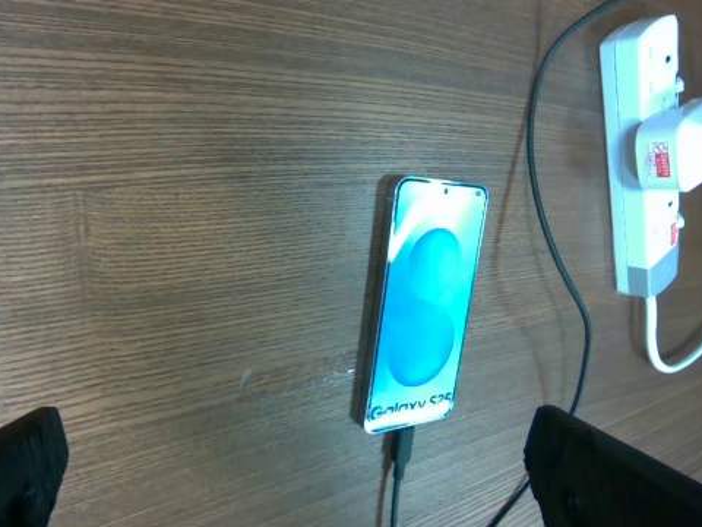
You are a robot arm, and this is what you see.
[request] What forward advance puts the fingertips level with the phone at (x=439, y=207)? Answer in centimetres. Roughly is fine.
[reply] 18
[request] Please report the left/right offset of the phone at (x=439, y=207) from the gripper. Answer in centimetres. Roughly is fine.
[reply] right 8
